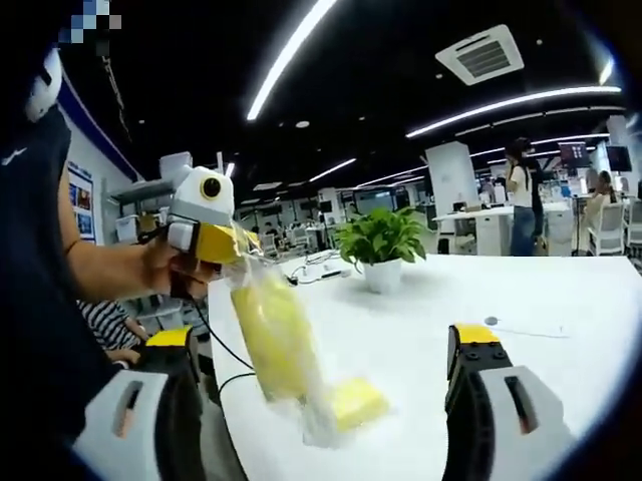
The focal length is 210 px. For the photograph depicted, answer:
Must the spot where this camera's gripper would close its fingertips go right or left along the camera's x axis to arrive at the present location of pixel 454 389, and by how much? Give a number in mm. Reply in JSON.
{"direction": "right", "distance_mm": 44}

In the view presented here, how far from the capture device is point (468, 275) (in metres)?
0.69

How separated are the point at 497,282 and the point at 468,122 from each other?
4.48m

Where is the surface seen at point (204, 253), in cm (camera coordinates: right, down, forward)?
(-8.5, 1.1, 13.4)

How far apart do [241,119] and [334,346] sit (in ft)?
10.80

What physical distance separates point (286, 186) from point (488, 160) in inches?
222.82

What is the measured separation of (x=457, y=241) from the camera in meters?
3.50

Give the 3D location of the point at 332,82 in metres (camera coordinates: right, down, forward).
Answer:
(0.126, -2.021, 2.211)

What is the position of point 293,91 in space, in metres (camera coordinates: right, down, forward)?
(-0.390, -1.938, 2.299)

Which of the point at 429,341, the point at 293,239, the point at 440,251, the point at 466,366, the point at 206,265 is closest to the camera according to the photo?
the point at 466,366

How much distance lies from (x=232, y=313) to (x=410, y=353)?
2.397 feet

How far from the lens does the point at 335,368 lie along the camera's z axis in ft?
1.31

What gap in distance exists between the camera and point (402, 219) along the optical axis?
0.72m

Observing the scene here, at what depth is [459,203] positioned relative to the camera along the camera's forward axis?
12.118ft

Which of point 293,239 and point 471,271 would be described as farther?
point 293,239

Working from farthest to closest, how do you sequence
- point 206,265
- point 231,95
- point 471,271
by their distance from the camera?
point 231,95 → point 471,271 → point 206,265

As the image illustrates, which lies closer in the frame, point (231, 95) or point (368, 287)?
point (368, 287)

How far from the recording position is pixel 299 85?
7.196 ft

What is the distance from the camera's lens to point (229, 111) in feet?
7.92

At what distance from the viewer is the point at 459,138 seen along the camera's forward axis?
3.93 metres

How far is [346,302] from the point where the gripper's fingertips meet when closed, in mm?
658

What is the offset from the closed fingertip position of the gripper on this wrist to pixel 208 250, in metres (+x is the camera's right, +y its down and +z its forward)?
(-0.092, -0.047, 0.005)

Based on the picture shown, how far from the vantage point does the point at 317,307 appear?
2.496ft

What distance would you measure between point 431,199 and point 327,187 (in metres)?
3.02

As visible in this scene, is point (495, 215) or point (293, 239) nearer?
point (495, 215)

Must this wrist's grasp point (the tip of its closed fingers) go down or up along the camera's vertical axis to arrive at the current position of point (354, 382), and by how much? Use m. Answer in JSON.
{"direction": "down", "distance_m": 0.195}

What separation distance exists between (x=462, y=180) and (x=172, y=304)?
5.88 m
